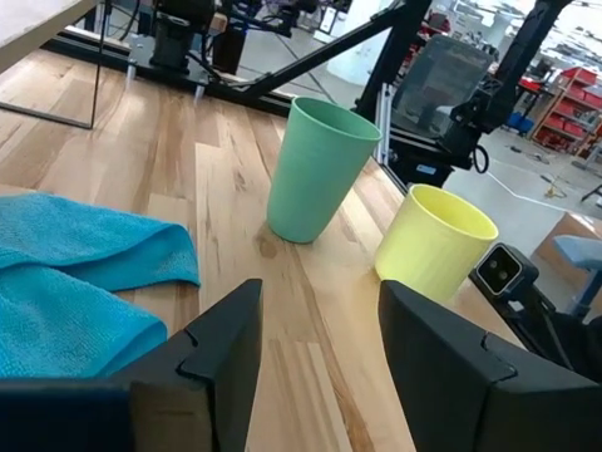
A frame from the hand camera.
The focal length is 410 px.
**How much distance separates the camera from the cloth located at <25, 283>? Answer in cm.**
21.2 centimeters

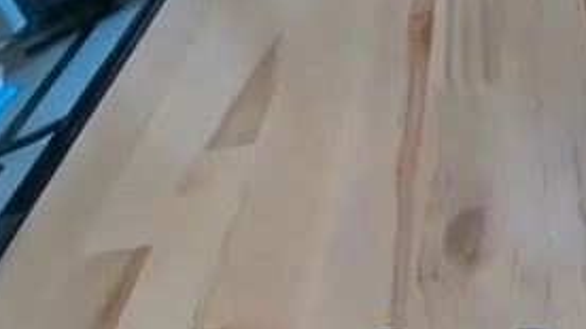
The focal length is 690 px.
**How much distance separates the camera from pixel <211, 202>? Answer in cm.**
35.8 centimeters

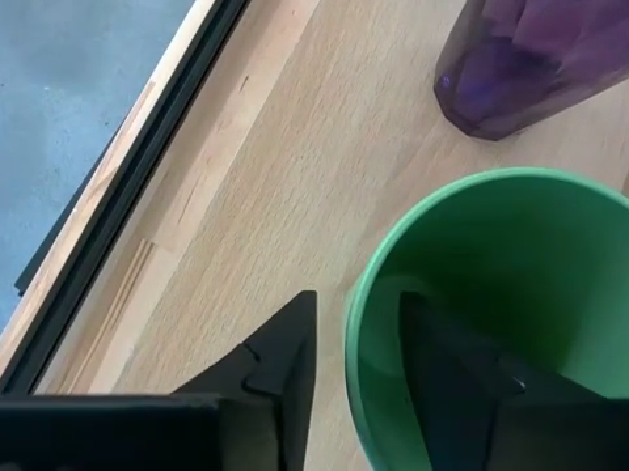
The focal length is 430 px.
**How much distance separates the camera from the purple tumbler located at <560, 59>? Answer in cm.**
14.3 centimeters

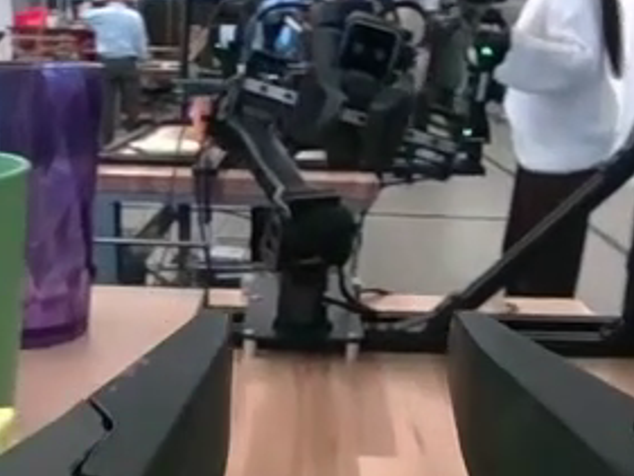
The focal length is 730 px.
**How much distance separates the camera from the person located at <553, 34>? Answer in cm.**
194.2 centimeters

